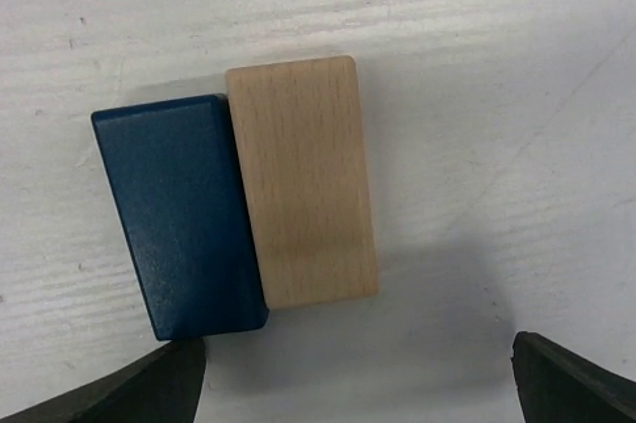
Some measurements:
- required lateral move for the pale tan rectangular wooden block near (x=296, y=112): left
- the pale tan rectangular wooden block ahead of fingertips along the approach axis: 2.1 centimeters
